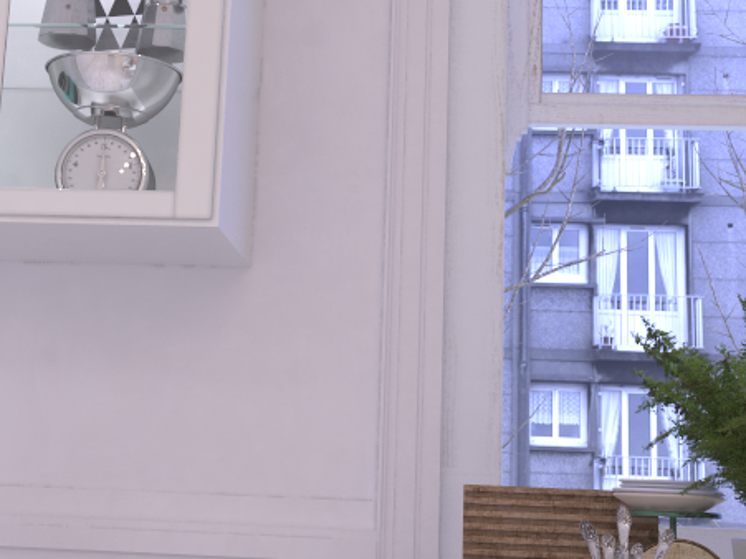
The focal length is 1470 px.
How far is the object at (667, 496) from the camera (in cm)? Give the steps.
Edge pixels: (613, 494), (724, 497)
Real span ≈ 16.2 cm
Span in the image = sqrt((724 - 613)^2 + (497 - 494)^2) = 111 px
Distance = focal length * real span / span in the image = 1470 * 16.2 / 111 = 214.5 cm
